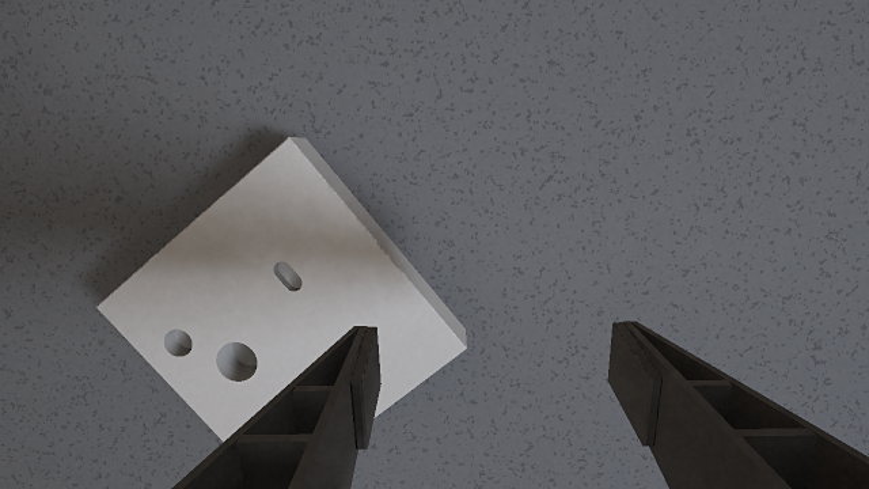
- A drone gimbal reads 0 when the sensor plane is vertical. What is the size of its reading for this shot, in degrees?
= 80
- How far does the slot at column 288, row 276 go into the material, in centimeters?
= 0.4
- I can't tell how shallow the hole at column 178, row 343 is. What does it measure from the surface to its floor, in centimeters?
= 0.8
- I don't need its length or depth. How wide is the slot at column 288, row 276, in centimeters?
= 0.6
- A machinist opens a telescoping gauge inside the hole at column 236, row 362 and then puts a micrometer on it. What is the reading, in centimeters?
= 1.5
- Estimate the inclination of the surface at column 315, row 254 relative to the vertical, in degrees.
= 90
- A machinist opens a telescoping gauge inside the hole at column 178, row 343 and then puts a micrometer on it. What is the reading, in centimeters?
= 1.0
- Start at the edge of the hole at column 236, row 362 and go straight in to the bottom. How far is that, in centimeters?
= 1.4
